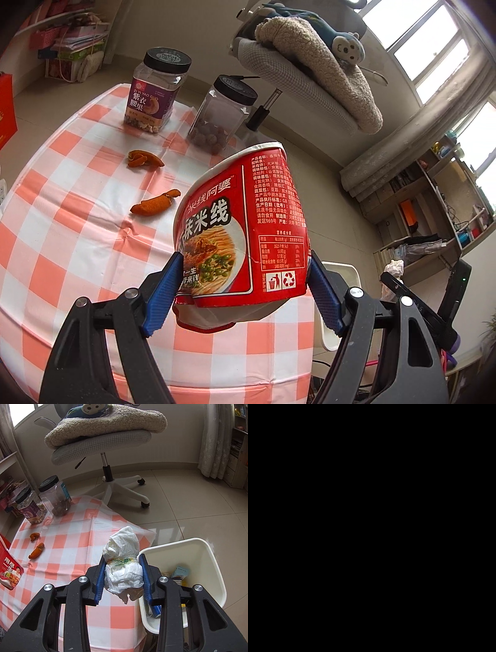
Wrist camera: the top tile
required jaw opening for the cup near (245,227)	7.4cm
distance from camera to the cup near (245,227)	8.9cm
